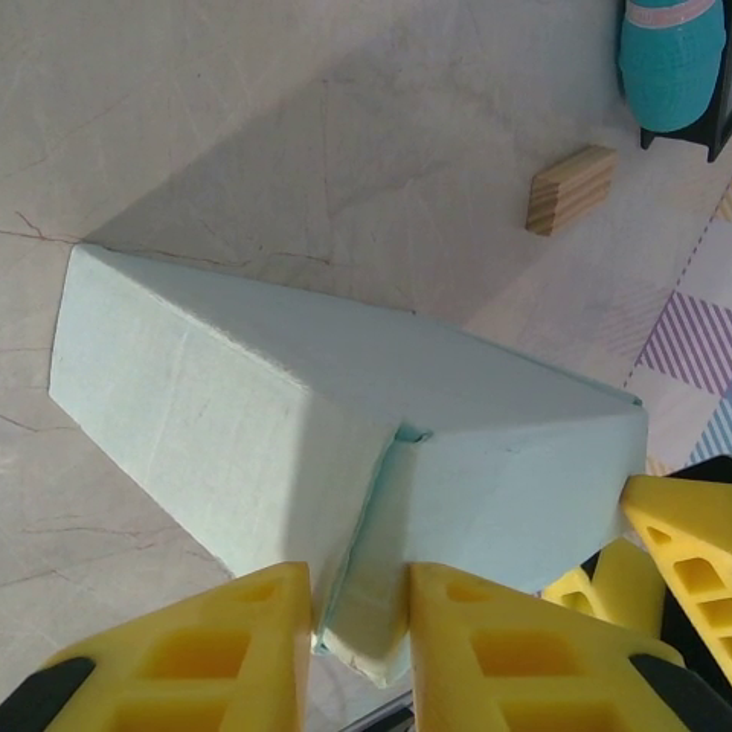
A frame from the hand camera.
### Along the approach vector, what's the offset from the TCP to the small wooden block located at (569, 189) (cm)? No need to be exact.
23 cm

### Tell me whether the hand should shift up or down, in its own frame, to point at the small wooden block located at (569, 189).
up

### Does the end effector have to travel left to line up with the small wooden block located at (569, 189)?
no

